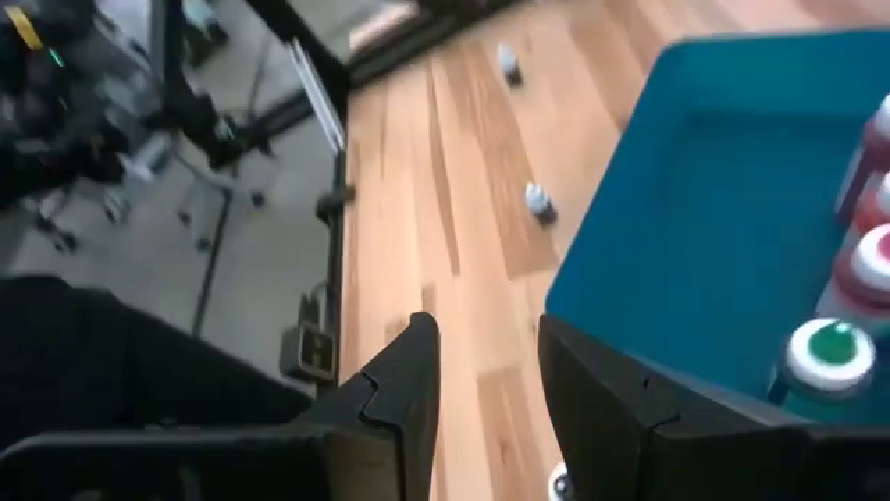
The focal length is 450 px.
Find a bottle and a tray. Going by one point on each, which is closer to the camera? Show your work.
Bottle: at (823, 369), depth ≈ 18.9 cm
Tray: at (693, 273), depth ≈ 32.8 cm
Comparison: 18.9 < 32.8
Closer: bottle
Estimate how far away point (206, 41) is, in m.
3.405
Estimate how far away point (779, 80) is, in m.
0.331
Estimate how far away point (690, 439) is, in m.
0.050
